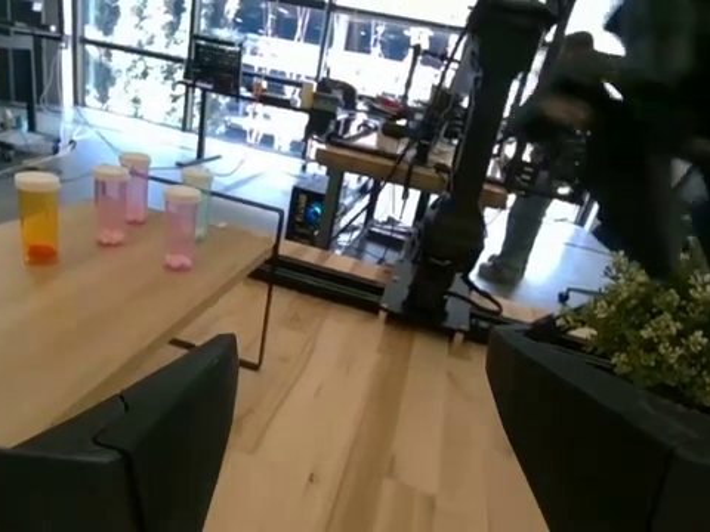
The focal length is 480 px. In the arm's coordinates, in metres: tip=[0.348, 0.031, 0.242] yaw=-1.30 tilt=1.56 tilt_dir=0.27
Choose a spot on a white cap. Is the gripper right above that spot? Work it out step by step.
White cap: pixel (33, 182)
Spot straight below the gripper: below the picture
Error right in the picture ≈ -0.198 m
Error up in the picture ≈ 0.221 m
Picture right, in the arm's axes = (cos(yaw), sin(yaw)) = (cos(-1.30), sin(-1.30)) = (0.267, -0.964)
Picture up, in the arm's axes = (-sin(yaw), cos(yaw)) = (0.964, 0.267)
Move = error right · picture right + error up · picture up = -0.198 · (0.267, -0.964) + 0.221 · (0.964, 0.267) = (0.160, 0.250) m
Goal = tip + move = (0.348, 0.031) + (0.160, 0.250) = (0.508, 0.281) m
Length of the move = √(0.160² + 0.250²) = 0.297 m
Lined up (within 0.02 m)? 0.297 ≥ 0.02, so no
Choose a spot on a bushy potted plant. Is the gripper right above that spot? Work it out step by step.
Bushy potted plant: pixel (690, 340)
Spot straight below the gripper: below the picture
Error right in the picture ≈ 0.342 m
Error up in the picture ≈ 0.280 m
Picture right, in the arm's axes = (cos(yaw), sin(yaw)) = (cos(-1.30), sin(-1.30)) = (0.267, -0.964)
Picture up, in the arm's axes = (-sin(yaw), cos(yaw)) = (0.964, 0.267)
Move = error right · picture right + error up · picture up = 0.342 · (0.267, -0.964) + 0.280 · (0.964, 0.267) = (0.361, -0.255) m
Goal = tip + move = (0.348, 0.031) + (0.361, -0.255) = (0.709, -0.224) m
Length of the move = √(0.361² + (-0.255)²) = 0.442 m
Lined up (within 0.02 m)? 0.442 ≥ 0.02, so no
